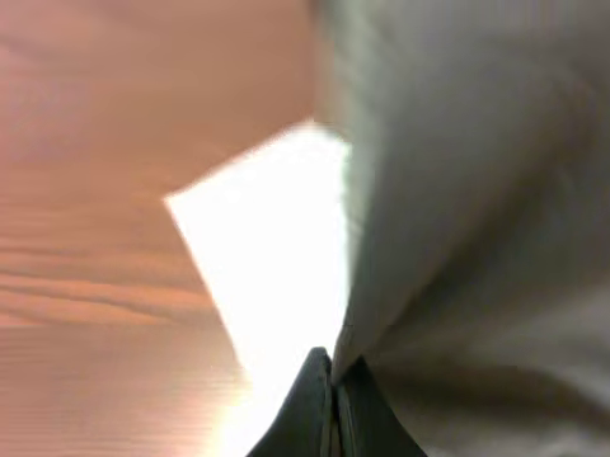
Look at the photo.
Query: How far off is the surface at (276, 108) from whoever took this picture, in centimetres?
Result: 31.2
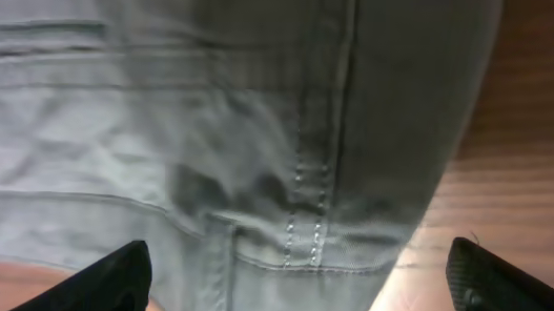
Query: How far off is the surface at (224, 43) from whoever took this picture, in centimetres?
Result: 10.1
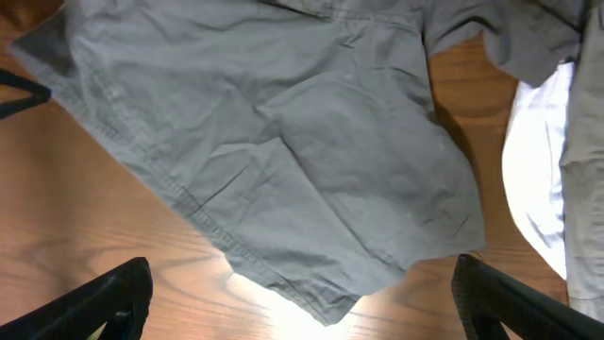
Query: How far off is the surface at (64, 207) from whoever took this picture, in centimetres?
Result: 42.8
